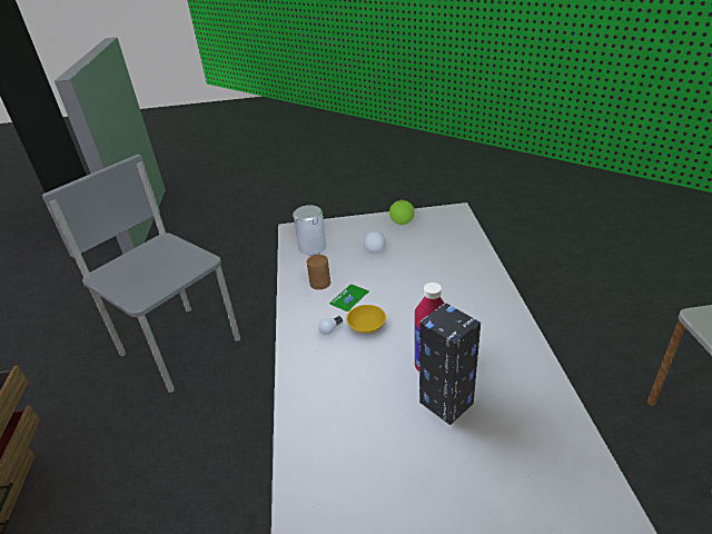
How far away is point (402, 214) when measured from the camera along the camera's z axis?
1420 millimetres

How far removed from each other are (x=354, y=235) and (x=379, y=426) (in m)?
0.627

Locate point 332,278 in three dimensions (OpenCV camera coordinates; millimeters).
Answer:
(-58, 28, 1283)

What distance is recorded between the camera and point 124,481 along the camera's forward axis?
194.6cm

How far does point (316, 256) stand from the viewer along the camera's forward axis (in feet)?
4.089

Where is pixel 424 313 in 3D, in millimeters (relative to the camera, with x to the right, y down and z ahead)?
(121, 81, 936)

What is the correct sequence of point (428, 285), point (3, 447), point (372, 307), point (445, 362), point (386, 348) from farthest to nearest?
point (3, 447), point (372, 307), point (386, 348), point (428, 285), point (445, 362)

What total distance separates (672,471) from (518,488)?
136.6cm

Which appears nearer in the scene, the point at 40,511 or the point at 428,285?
the point at 428,285

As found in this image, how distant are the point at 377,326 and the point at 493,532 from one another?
1.536 feet

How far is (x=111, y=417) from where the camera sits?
219.0cm

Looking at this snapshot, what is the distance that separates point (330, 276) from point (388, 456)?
20.42 inches

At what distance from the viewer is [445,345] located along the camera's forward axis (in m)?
0.823

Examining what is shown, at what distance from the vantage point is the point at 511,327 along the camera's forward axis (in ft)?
3.620

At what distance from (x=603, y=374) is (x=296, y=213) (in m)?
1.568

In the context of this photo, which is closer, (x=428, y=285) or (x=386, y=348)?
(x=428, y=285)

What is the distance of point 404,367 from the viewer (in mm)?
1034

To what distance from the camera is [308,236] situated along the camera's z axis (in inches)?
52.48

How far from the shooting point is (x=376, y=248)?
4.356ft

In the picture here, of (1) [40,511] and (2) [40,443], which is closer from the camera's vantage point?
(1) [40,511]

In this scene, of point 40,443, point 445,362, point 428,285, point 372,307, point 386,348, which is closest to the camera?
point 445,362

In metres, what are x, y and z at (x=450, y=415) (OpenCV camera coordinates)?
(0.160, 0.253, 0.904)

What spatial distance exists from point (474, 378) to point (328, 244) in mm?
623
